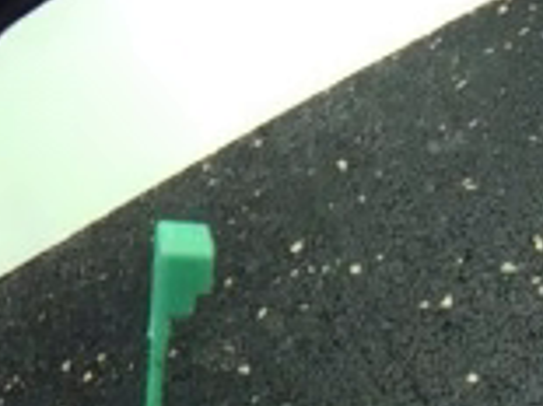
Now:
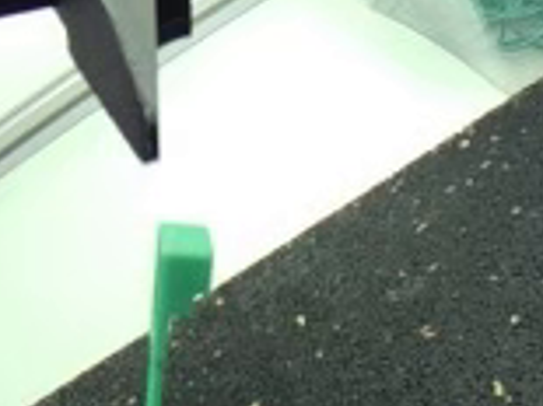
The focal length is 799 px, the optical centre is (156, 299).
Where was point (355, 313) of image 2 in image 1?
[397, 161]
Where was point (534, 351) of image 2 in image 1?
out of view
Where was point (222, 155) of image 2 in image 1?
out of view
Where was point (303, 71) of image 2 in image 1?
out of view
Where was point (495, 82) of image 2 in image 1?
out of view
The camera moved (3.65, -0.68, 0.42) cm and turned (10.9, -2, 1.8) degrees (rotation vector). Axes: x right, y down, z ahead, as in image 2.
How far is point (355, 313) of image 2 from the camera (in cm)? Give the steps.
In image 1: (397, 161)
Lens distortion: too large to triangulate
Depth by eye: about 38.7 cm
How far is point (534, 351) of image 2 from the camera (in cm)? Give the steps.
In image 1: out of view, so can't triangulate
Depth by eye: about 31.5 cm
